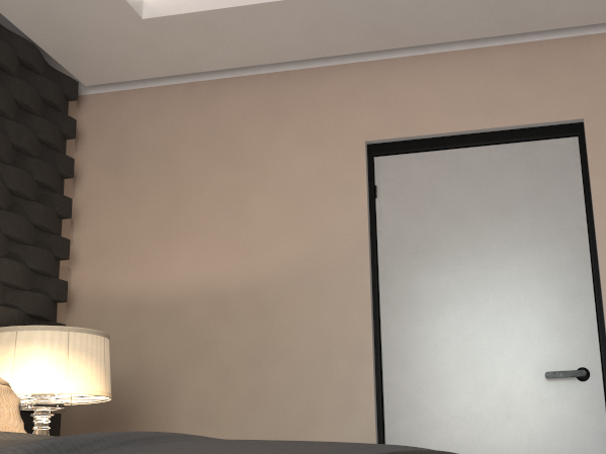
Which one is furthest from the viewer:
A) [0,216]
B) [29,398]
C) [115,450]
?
[0,216]

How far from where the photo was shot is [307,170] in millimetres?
4195

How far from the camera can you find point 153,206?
4.36 metres

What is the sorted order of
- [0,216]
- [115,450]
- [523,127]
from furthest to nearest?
1. [523,127]
2. [0,216]
3. [115,450]

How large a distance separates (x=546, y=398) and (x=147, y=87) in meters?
2.45

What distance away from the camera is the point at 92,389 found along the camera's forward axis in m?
3.07

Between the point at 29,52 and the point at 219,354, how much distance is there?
158 cm

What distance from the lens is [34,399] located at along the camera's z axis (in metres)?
3.39

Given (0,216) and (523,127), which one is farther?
(523,127)

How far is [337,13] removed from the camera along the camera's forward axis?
151 inches

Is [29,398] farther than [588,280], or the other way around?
[588,280]

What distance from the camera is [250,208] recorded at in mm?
4219

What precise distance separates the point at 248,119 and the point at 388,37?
2.62 feet

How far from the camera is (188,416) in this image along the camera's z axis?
13.2ft

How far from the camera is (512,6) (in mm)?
3761

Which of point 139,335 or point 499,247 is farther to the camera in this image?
point 139,335

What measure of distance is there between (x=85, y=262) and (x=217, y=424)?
1041 mm

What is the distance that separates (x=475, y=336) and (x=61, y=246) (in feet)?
6.32

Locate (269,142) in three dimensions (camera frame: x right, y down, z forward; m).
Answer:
(-0.16, -0.41, 4.28)

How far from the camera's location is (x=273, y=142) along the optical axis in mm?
4280

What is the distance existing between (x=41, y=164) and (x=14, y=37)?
0.55 metres

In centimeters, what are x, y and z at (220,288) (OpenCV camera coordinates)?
(-38, 29, 416)

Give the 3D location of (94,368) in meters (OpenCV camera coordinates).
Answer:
(-0.71, 0.48, 3.10)
